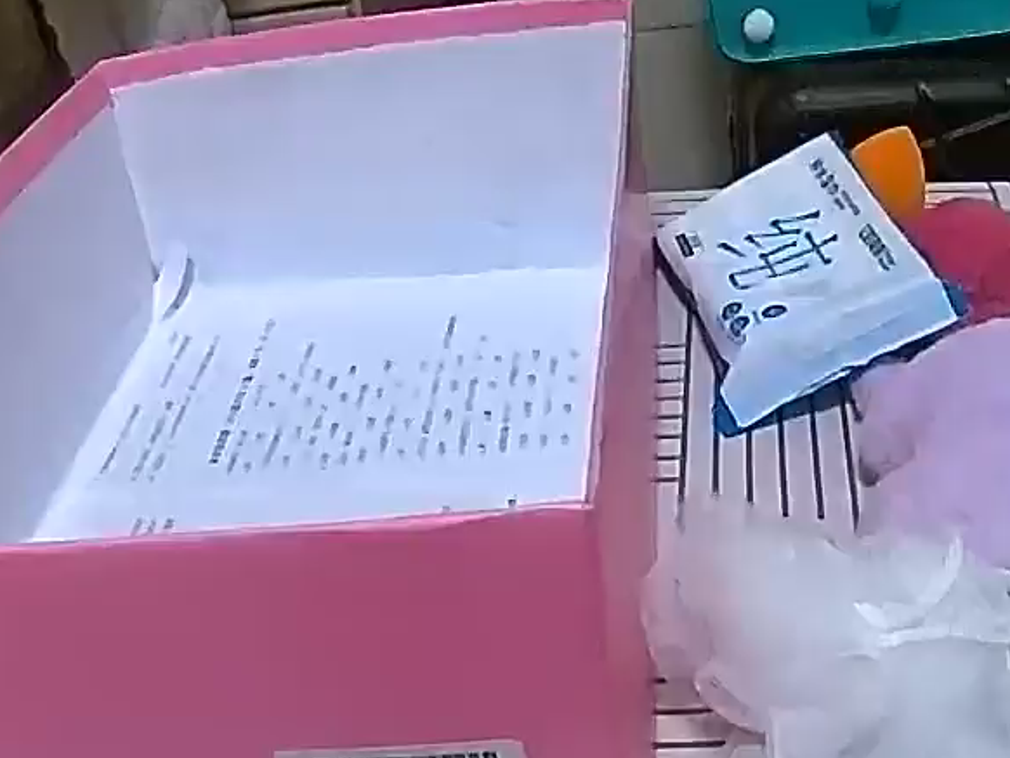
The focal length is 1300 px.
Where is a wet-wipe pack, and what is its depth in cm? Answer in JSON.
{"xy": [797, 273], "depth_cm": 42.0}
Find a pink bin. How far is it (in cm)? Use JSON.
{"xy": [228, 453], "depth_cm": 41.1}
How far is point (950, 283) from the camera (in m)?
0.41
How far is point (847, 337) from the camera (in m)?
0.40
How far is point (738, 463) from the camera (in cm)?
39.2
